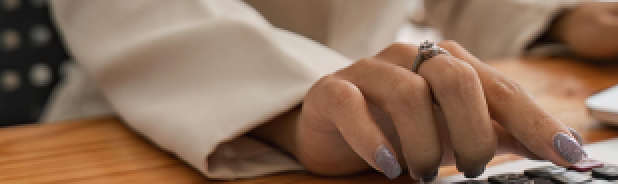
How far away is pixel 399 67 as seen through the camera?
1.32 ft

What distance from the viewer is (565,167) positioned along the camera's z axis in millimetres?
382

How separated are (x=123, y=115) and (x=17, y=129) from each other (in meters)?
0.07

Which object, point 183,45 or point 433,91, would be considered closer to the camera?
point 433,91

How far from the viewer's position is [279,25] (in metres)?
0.80

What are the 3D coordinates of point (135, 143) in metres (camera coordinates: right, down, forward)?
(-0.10, 0.03, 0.53)

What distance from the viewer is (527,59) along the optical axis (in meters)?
0.75

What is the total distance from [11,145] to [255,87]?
5.7 inches

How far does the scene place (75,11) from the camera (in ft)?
1.95

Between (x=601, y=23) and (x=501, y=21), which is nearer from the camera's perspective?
(x=601, y=23)

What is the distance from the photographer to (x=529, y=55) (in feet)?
2.58

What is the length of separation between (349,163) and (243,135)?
0.23 feet

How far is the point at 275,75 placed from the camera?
0.48 meters

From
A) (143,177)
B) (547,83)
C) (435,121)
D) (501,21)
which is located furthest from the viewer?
(501,21)

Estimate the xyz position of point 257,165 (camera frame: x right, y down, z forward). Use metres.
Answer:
(-0.03, 0.04, 0.46)

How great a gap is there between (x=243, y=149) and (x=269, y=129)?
0.06 ft

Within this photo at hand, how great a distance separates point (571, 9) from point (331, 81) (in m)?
0.40

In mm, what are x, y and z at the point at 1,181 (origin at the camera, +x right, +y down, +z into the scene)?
(-144, 42, 450)

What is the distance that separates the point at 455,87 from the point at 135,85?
230 millimetres

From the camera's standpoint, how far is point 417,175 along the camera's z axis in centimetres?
38

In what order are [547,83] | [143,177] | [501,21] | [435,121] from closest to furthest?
[435,121] → [143,177] → [547,83] → [501,21]

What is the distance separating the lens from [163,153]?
0.50 meters

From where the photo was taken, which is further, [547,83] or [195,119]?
[547,83]
